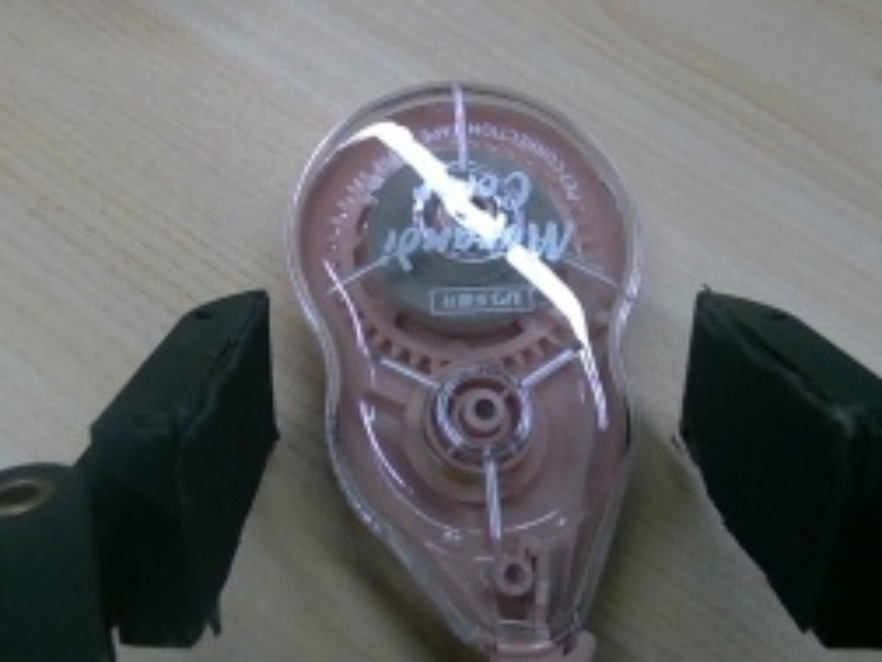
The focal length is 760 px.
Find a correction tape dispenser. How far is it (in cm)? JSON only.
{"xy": [467, 362], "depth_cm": 8.7}
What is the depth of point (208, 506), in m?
0.069
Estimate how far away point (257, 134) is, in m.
0.132
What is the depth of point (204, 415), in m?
0.069
